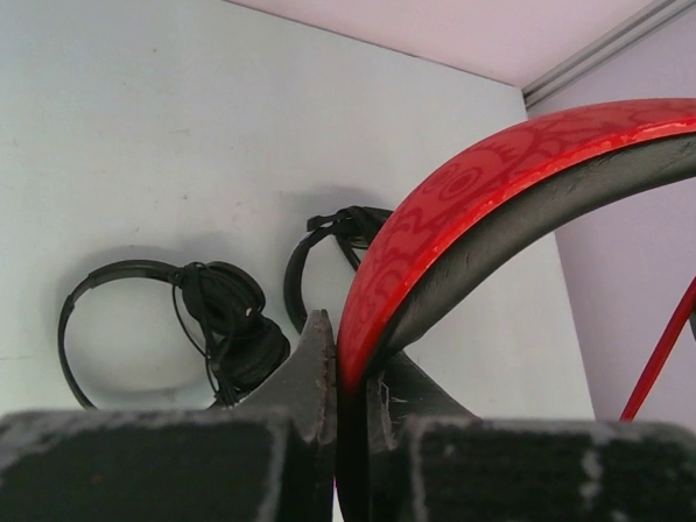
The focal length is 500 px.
How far is the spot at pixel (520,136) from me, looking through this camera?
[1] 9.8 centimeters
[2] 6.0 centimeters
Answer: 1
depth from camera for the spot at pixel (553,339)
[1] 73.3 centimeters
[2] 125.3 centimeters
Answer: 1
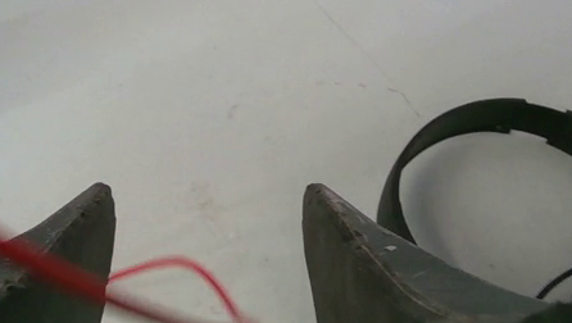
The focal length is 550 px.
How far is the spot at pixel (216,74) from me, looking through this camera?
[1] 18.2 centimeters
[2] 76.5 centimeters
[3] 37.4 centimeters
[4] 8.9 centimeters
Answer: 3
depth from camera for the spot at pixel (73,309)
[1] 10.4 centimeters
[2] 4.9 centimeters
[3] 21.8 centimeters
[4] 45.9 centimeters
Answer: 1
